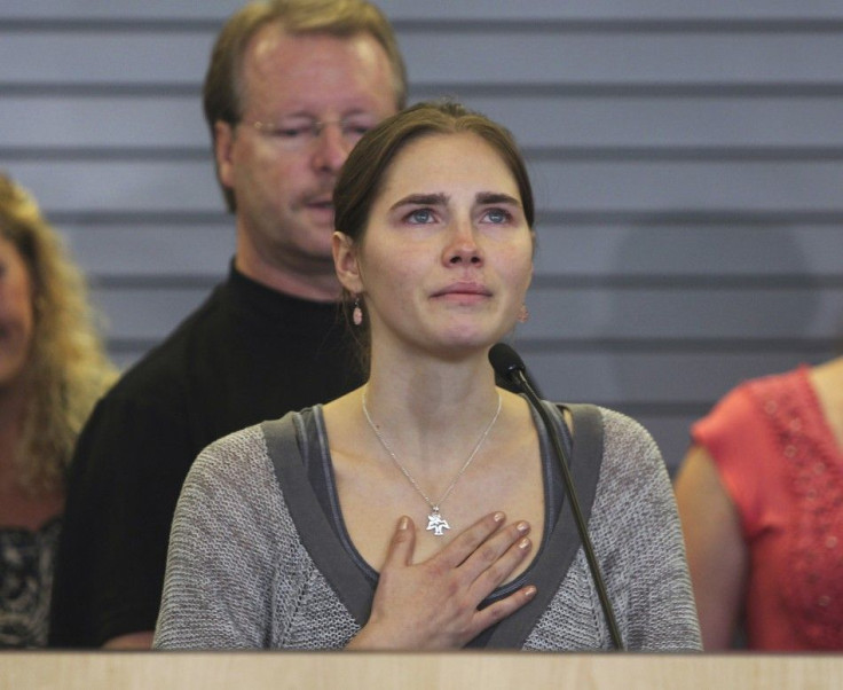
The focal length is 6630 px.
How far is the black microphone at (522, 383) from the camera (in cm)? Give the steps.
Edges: (493, 346), (624, 649)
Real size parallel to the image plane ≈ 26.5 cm
Apparent size = sqrt((624 - 493)^2 + (649 - 346)^2) = 330 px
Depth = focal length * real size / apparent size = 6630 * 26.5 / 330 = 532.4 cm
